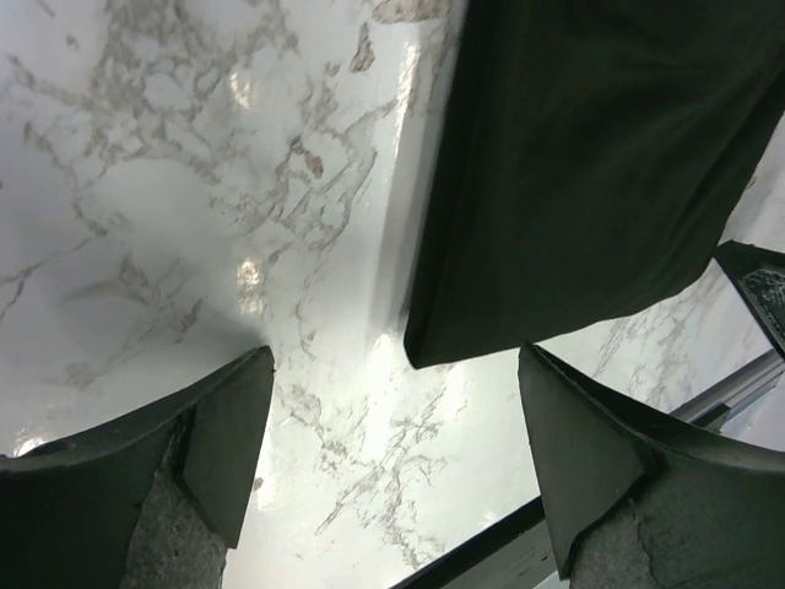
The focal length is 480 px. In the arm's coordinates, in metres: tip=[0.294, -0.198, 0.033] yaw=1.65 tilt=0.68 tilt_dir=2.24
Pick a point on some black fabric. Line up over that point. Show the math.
Black fabric: at (608, 125)
Where the gripper would land: (354, 320)
Offset right in the picture ≈ 0.092 m
Offset up in the picture ≈ 0.059 m
Picture right, in the arm's axes = (cos(yaw), sin(yaw)) = (cos(1.65), sin(1.65)) = (-0.079, 0.997)
Picture up, in the arm's axes = (-sin(yaw), cos(yaw)) = (-0.997, -0.079)
Move = offset right × picture right + offset up × picture up = 0.092 × (-0.079, 0.997) + 0.059 × (-0.997, -0.079) = (-0.066, 0.087) m
New position = tip + move = (0.294, -0.198) + (-0.066, 0.087) = (0.228, -0.111) m
Length of the move = √((-0.066)² + 0.087²) = 0.109 m
Lined up before the move (within 0.02 m)? 0.109 ≥ 0.02, so no
